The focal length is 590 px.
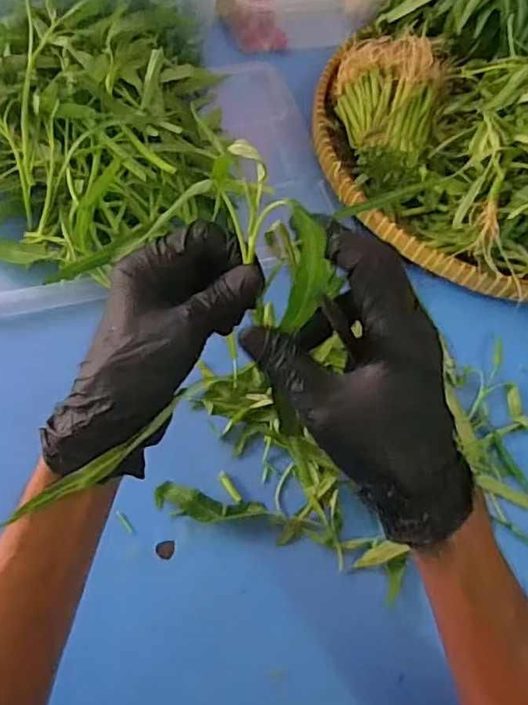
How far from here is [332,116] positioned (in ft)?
2.059

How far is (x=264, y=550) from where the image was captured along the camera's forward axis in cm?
44.9

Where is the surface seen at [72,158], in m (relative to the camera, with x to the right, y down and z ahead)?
(-0.172, -0.175, 0.504)

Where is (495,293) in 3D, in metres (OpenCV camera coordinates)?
(0.207, -0.055, 0.560)

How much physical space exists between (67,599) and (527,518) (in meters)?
0.351

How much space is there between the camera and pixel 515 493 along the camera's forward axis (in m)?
0.499

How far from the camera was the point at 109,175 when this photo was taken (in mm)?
490

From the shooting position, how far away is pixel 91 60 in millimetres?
486

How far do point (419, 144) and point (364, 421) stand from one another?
1.264 ft

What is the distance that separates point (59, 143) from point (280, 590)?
15.92 inches

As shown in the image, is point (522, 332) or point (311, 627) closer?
point (311, 627)

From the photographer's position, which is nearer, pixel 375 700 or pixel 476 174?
pixel 375 700

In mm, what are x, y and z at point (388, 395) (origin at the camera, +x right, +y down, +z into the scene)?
(58, 20, 292)

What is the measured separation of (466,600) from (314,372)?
13.6 centimetres

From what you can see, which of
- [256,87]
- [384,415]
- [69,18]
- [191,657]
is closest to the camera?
[384,415]

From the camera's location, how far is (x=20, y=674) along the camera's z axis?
310mm

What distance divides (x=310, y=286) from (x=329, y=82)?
0.440m

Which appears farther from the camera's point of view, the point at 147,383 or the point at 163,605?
the point at 163,605

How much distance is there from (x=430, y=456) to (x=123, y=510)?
24.0 cm

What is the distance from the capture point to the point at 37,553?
297 mm

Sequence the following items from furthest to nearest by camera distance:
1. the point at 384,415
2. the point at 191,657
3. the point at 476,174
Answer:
the point at 476,174
the point at 191,657
the point at 384,415

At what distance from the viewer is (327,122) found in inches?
23.83

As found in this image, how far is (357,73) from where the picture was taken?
0.617 meters
